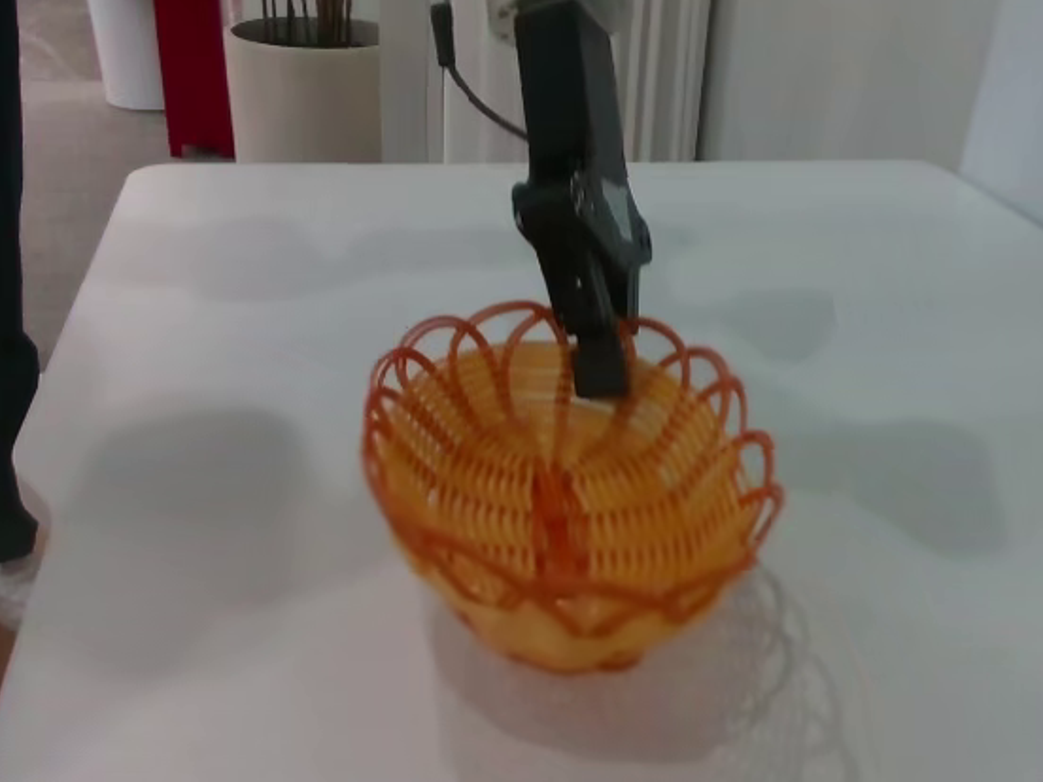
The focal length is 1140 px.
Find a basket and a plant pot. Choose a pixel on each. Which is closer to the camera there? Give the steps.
Basket: at (579, 527), depth ≈ 40.4 cm
Plant pot: at (307, 102), depth ≈ 225.2 cm
Comparison: 40.4 < 225.2
Answer: basket
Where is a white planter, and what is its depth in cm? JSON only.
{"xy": [121, 12], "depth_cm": 293.2}
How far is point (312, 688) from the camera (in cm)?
34.9
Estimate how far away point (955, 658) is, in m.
0.379
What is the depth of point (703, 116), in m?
1.844
